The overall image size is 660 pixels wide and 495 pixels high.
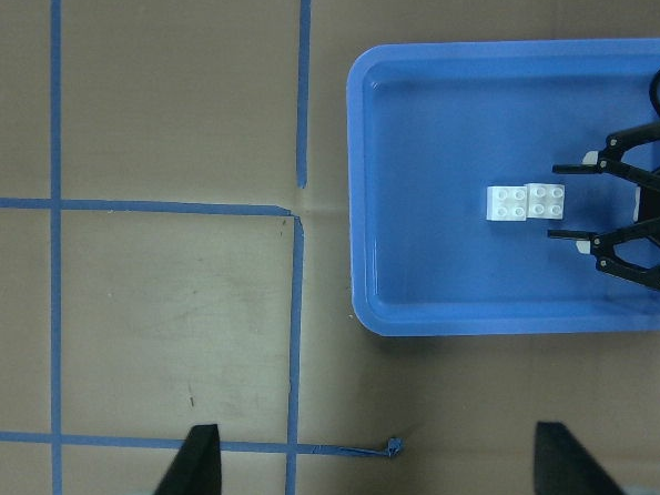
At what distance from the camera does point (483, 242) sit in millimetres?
497

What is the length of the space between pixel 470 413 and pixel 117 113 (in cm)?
45.7

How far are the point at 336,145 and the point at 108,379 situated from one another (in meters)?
0.327

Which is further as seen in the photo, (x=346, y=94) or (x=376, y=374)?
(x=376, y=374)

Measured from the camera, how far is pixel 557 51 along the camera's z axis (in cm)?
45.0

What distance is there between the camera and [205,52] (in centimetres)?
49.2

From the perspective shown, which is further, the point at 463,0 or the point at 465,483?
the point at 465,483

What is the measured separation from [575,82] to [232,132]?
0.331 meters

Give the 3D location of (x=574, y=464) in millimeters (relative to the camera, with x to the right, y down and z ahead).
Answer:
(58, 51, 121)

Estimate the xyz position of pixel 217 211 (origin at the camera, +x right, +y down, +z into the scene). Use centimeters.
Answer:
(-11.0, -3.5, 50.5)

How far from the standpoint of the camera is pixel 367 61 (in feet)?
1.491

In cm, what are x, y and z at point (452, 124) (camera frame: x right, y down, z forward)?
(11.7, -11.8, 48.8)

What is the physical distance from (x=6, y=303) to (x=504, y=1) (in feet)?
1.868

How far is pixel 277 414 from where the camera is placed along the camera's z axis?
1.708 feet

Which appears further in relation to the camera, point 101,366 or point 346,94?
point 101,366

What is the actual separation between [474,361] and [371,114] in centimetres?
26.2

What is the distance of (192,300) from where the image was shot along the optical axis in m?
0.514

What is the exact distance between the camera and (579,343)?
503 millimetres

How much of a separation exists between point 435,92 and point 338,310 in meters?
0.230

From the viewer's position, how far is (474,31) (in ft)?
1.577

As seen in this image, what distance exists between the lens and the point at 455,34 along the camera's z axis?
0.482m
